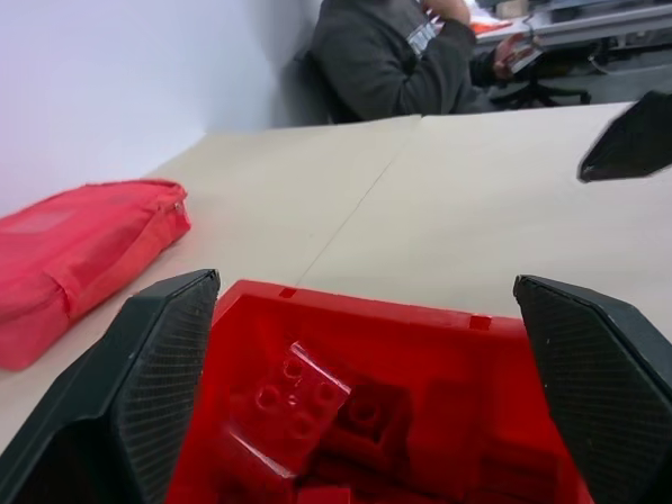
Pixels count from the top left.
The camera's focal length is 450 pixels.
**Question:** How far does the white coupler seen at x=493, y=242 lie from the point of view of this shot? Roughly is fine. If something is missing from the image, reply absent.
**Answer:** absent

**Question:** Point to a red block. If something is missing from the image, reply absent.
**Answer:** x=298, y=399

